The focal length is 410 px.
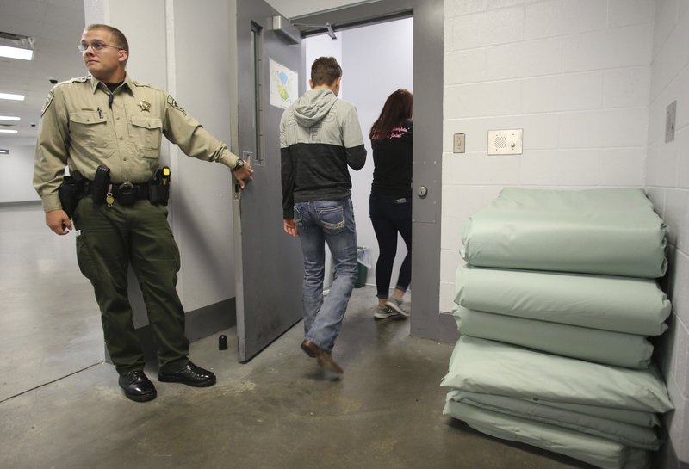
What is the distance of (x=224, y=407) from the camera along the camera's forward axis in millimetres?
1778

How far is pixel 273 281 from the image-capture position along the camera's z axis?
97.3 inches

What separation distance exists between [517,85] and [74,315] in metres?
3.33

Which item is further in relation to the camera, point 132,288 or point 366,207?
point 366,207

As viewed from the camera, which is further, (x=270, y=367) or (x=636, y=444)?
(x=270, y=367)

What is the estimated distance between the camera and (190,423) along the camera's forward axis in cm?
166

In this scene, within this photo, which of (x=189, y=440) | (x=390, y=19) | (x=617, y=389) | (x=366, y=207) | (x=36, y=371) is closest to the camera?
(x=617, y=389)

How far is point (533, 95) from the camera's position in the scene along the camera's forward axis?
211 cm

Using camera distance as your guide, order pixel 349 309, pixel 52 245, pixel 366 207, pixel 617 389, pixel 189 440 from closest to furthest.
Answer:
1. pixel 617 389
2. pixel 189 440
3. pixel 349 309
4. pixel 366 207
5. pixel 52 245

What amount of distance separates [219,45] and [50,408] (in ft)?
7.17

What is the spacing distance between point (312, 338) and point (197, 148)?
3.59 ft

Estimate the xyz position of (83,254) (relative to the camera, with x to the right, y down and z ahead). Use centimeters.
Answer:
(-117, 9, 184)

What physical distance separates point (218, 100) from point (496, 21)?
5.57 ft

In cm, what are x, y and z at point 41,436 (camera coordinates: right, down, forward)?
(-117, 78, 159)

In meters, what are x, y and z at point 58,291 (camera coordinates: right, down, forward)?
(-2.56, 0.51, 3.69)

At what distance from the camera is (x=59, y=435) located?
5.24 feet

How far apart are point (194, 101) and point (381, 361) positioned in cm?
187

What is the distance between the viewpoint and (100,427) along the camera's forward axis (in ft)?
5.39

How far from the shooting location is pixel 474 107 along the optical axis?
226 cm

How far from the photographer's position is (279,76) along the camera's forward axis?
2539 mm

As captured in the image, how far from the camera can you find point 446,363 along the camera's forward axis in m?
2.19

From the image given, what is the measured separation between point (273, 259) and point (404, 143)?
1.18m

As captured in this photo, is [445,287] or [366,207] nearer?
[445,287]
